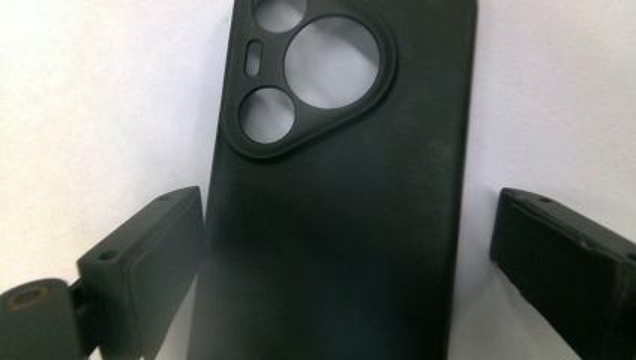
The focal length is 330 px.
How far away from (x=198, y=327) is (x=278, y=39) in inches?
3.60

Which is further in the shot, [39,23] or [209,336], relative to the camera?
[39,23]

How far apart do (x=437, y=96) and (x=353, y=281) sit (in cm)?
6.0

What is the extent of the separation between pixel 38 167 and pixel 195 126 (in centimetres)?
6.6

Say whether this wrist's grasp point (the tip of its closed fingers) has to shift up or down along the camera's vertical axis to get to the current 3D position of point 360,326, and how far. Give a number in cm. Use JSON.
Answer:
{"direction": "down", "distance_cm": 3.2}

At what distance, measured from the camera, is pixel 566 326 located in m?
0.066

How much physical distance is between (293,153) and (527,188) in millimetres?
72

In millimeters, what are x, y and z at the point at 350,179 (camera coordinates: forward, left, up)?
(101, -10, 0)

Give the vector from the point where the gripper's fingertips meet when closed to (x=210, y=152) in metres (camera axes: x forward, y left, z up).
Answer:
(0.002, 0.046, 0.016)

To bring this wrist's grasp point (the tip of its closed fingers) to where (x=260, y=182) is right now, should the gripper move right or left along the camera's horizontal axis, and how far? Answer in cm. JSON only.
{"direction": "left", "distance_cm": 2.7}

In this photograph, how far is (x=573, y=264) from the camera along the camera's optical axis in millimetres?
62

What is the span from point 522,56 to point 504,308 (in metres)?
0.077

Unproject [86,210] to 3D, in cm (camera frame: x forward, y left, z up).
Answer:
(12.0, 8.6, -1.2)

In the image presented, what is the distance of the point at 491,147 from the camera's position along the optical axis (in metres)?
0.100

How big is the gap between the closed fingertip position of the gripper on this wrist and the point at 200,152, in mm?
53

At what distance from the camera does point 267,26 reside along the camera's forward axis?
11.3 cm

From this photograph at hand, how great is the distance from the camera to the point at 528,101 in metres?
0.099

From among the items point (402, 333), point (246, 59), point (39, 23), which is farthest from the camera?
point (39, 23)

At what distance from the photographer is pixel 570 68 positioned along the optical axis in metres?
0.098

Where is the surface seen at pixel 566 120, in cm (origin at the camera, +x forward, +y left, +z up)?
(9.8, -7.5, 1.8)

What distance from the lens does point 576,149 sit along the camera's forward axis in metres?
0.097

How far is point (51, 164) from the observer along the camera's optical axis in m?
0.123

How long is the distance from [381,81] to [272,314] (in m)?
0.076

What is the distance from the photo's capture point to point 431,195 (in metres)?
0.097

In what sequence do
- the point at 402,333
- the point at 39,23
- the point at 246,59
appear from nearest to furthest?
the point at 402,333, the point at 246,59, the point at 39,23

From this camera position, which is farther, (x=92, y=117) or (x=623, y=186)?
(x=92, y=117)
